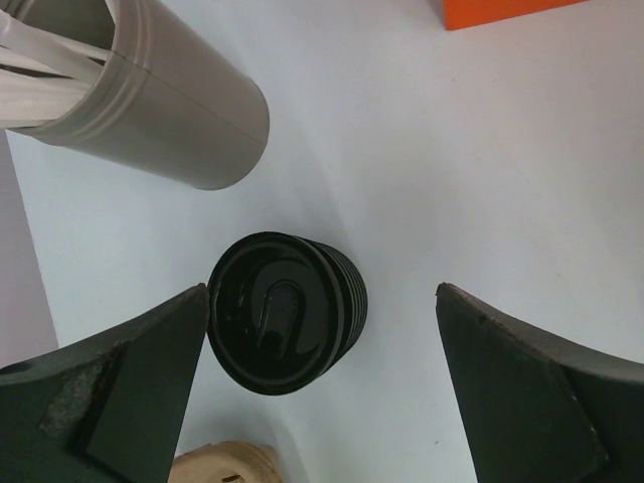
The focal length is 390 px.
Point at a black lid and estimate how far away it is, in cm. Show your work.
Location: (276, 327)
Opposite edges: (276, 233), (276, 394)
Size in the image = 394 - 233 = 161 px
Physical size ≈ 8.8 cm
Distance from the camera = focal length × physical size / size in the image = 390 × 8.8 / 161 = 21.3 cm
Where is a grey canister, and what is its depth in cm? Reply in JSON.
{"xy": [168, 111], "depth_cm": 21.7}
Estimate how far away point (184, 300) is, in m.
0.124
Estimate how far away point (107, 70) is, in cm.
17.7
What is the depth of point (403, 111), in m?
0.284
